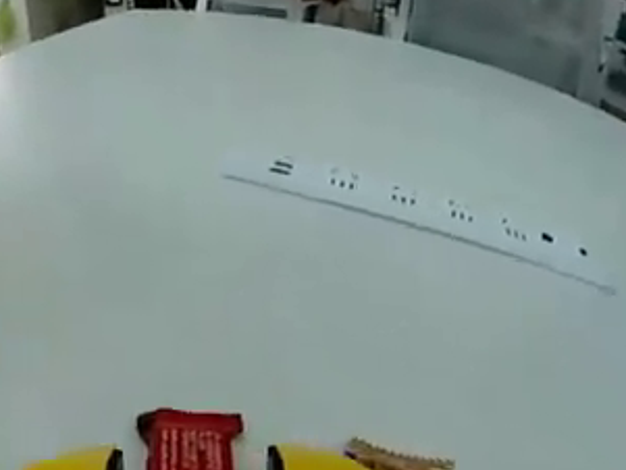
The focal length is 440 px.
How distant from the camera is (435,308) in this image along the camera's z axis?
0.710ft

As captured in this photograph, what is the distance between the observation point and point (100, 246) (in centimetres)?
21.0

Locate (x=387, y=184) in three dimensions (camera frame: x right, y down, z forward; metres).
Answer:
(0.054, -0.036, 0.309)

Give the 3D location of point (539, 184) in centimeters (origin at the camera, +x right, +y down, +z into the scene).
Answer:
(21.1, -4.5, 36.4)

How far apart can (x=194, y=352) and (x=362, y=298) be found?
8.6 cm

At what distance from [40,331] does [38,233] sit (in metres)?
0.07

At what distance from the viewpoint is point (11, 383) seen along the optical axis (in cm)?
13.6

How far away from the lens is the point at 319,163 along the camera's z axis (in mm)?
319

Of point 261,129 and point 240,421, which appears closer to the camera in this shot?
point 240,421

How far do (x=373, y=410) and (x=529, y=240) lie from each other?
0.617 ft

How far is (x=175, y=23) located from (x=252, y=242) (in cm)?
63.9

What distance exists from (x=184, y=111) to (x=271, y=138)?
0.09m

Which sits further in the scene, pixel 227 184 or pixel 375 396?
pixel 227 184

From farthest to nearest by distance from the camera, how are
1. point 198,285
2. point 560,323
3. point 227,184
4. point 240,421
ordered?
point 227,184
point 560,323
point 198,285
point 240,421

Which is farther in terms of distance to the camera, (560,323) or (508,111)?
(508,111)

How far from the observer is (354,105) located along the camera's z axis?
0.43 m

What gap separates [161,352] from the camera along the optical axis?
0.17 meters

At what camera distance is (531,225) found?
30.2cm

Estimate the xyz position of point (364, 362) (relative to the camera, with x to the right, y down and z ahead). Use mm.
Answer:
(24, 54, 182)

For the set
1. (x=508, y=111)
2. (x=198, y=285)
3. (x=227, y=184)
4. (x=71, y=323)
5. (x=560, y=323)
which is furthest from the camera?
(x=508, y=111)

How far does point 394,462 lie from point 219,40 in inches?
24.18

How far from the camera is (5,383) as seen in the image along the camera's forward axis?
0.14m

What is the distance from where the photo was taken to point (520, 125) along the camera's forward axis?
0.49 metres
